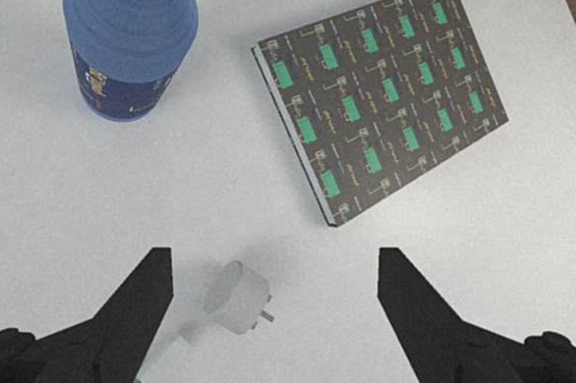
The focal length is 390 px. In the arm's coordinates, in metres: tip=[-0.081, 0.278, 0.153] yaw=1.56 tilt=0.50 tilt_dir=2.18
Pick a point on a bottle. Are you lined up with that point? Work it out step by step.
Bottle: at (132, 11)
Spot straight below the gripper: (175, 228)
Gap right in the image ≈ -0.046 m
Gap up in the image ≈ 0.092 m
Image right, in the arm's axes = (cos(yaw), sin(yaw)) = (cos(1.56), sin(1.56)) = (0.011, 1.000)
Image up, in the arm's axes = (-sin(yaw), cos(yaw)) = (-1.000, 0.011)
Move = gap right · image right + gap up · image up = -0.046 · (0.011, 1.000) + 0.092 · (-1.000, 0.011) = (-0.093, -0.045) m
New position = tip + move = (-0.081, 0.278) + (-0.093, -0.045) = (-0.174, 0.233) m
Distance to move = √((-0.093)² + (-0.045)²) = 0.103 m
Lined up (within 0.02 m)? 0.103 ≥ 0.02, so no
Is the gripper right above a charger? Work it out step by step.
Charger: at (238, 299)
Spot straight below the gripper: (175, 228)
Gap right in the image ≈ 0.035 m
Gap up in the image ≈ -0.046 m
Image right, in the arm's axes = (cos(yaw), sin(yaw)) = (cos(1.56), sin(1.56)) = (0.011, 1.000)
Image up, in the arm's axes = (-sin(yaw), cos(yaw)) = (-1.000, 0.011)
Move = gap right · image right + gap up · image up = 0.035 · (0.011, 1.000) + (-0.046) · (-1.000, 0.011) = (0.046, 0.034) m
New position = tip + move = (-0.081, 0.278) + (0.046, 0.034) = (-0.035, 0.312) m
Distance to move = √(0.046² + 0.034²) = 0.057 m
Lined up (within 0.02 m)? 0.057 ≥ 0.02, so no
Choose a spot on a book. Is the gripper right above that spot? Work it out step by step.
Book: at (380, 95)
Spot straight below the gripper: (175, 228)
Gap right in the image ≈ 0.184 m
Gap up in the image ≈ 0.117 m
Image right, in the arm's axes = (cos(yaw), sin(yaw)) = (cos(1.56), sin(1.56)) = (0.011, 1.000)
Image up, in the arm's axes = (-sin(yaw), cos(yaw)) = (-1.000, 0.011)
Move = gap right · image right + gap up · image up = 0.184 · (0.011, 1.000) + 0.117 · (-1.000, 0.011) = (-0.115, 0.185) m
New position = tip + move = (-0.081, 0.278) + (-0.115, 0.185) = (-0.196, 0.463) m
Distance to move = √((-0.115)² + 0.185²) = 0.218 m
Lined up (within 0.02 m)? 0.218 ≥ 0.02, so no
